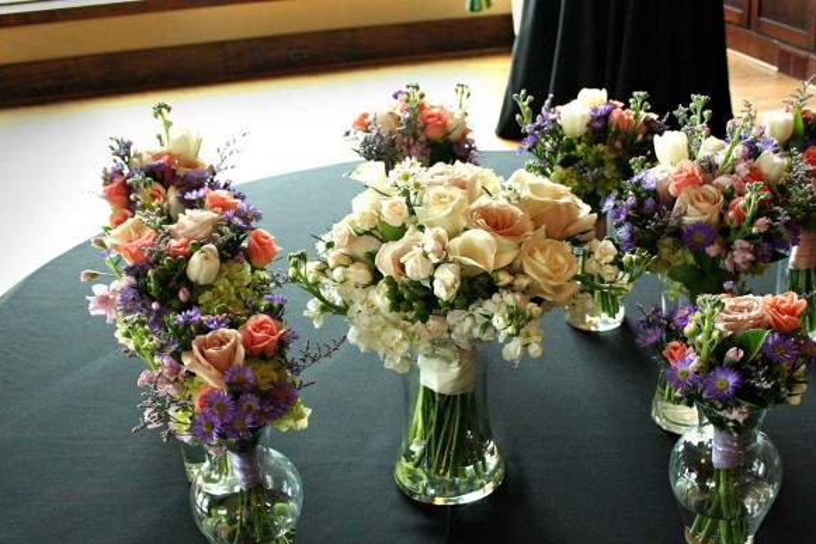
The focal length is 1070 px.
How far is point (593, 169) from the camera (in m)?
1.710
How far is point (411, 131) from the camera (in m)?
1.873
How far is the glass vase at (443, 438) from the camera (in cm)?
135.7
